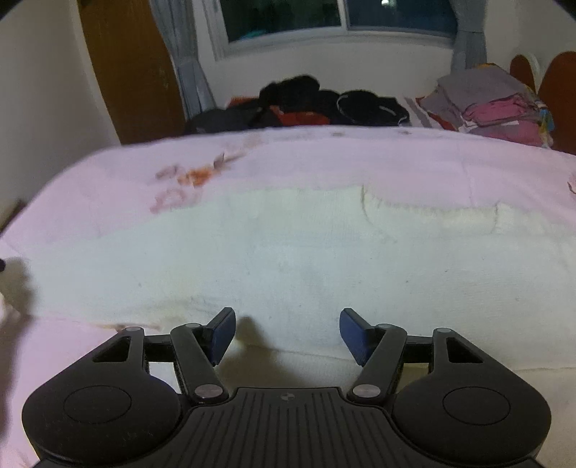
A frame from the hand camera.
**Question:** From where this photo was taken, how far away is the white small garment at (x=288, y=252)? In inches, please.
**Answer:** Close to 8.3 inches.

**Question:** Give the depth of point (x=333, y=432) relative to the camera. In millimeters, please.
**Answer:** Looks like 44 millimeters.

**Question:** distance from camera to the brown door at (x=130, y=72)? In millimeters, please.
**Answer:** Around 1573 millimeters.

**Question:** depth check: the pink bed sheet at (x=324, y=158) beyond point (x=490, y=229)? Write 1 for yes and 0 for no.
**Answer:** 1

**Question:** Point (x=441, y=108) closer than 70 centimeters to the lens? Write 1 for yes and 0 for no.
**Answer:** 0

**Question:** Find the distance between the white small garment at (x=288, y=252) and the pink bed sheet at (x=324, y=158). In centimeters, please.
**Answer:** Somewhere around 15.8 centimeters.

